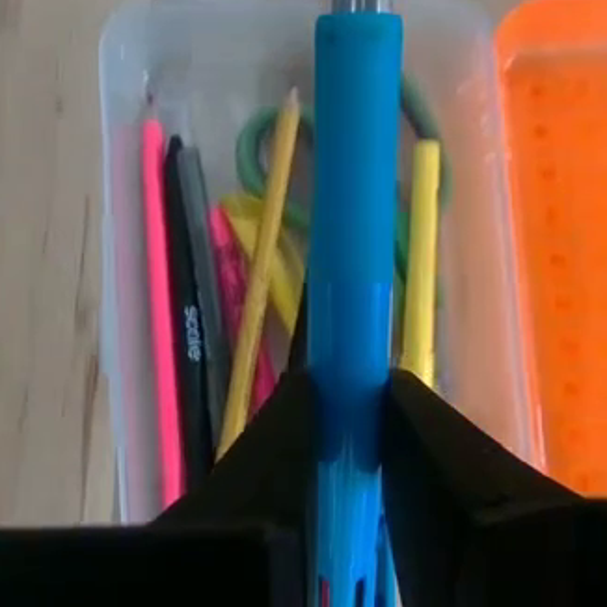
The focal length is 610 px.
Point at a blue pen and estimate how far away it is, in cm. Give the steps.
Location: (358, 28)
Opposite edges: (307, 289), (391, 291)
Span in pixels = √((391 − 307)² + (291 − 289)²) = 84 px
Actual span ≈ 1.3 cm
Distance from the camera = focal length × actual span ÷ span in pixels = 610 × 1.3 ÷ 84 = 9.4 cm
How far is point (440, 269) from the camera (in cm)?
22.4
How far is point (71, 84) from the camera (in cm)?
22.7
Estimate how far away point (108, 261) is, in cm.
22.0
